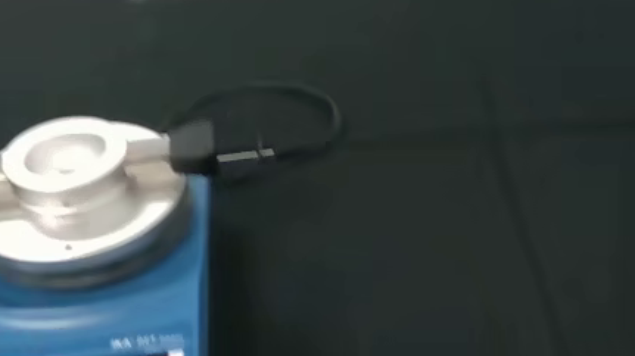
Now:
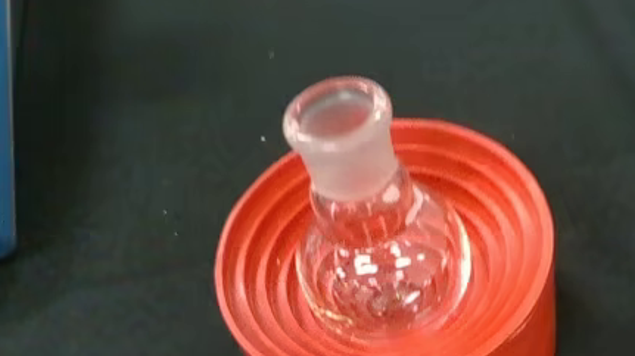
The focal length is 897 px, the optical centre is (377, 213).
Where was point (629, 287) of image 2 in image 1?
out of view
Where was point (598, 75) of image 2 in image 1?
out of view
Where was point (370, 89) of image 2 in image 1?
out of view
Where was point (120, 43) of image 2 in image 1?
[265, 326]
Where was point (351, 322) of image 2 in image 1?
out of view
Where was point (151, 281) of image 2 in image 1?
out of view
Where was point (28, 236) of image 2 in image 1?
out of view
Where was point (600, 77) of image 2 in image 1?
out of view
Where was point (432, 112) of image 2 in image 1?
out of view
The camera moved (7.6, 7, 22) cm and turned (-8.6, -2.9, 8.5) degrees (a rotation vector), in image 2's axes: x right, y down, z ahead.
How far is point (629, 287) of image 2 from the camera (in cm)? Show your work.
In image 1: out of view, so can't triangulate
Estimated depth ≈ 28.3 cm
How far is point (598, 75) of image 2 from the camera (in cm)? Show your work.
In image 1: out of view, so can't triangulate
Estimated depth ≈ 34.5 cm
